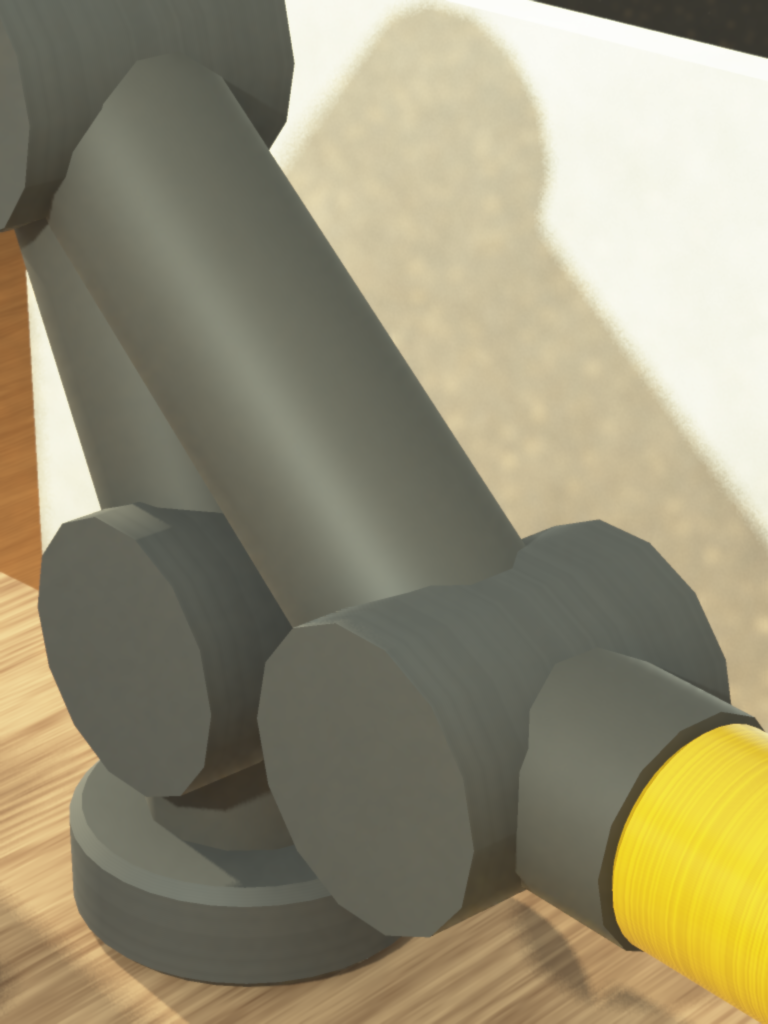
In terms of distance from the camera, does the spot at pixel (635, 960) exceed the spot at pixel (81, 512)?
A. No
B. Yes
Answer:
A
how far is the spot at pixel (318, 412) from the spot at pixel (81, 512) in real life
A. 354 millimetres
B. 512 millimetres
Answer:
B
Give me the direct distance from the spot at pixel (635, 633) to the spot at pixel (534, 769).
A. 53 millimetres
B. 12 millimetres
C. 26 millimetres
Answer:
A
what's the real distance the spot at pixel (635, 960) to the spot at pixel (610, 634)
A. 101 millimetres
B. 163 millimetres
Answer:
B
